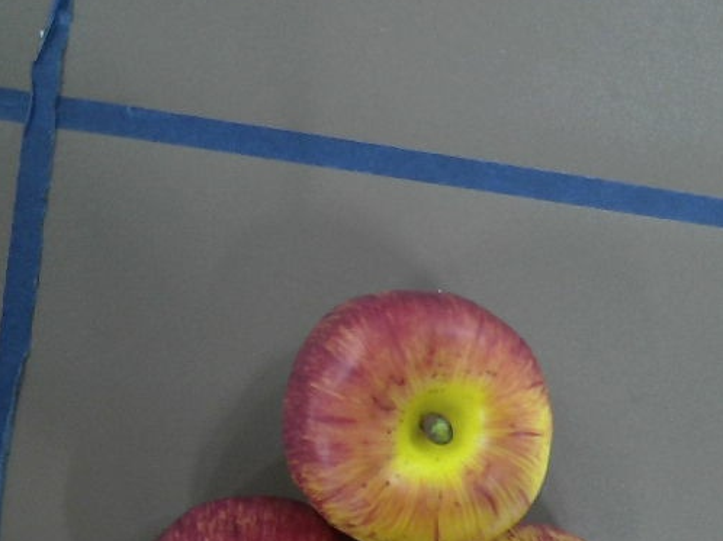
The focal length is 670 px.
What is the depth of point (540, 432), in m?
0.17
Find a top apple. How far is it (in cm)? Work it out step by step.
Position in the image: (418, 418)
Opposite edges: (283, 419), (550, 419)
Size in pixels = 550 - 283 = 267 px
Actual size ~ 6.6 cm
Depth = focal length * actual size / size in pixels = 670 * 6.6 / 267 = 16.6 cm
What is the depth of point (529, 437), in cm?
16.3
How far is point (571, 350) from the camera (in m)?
0.22
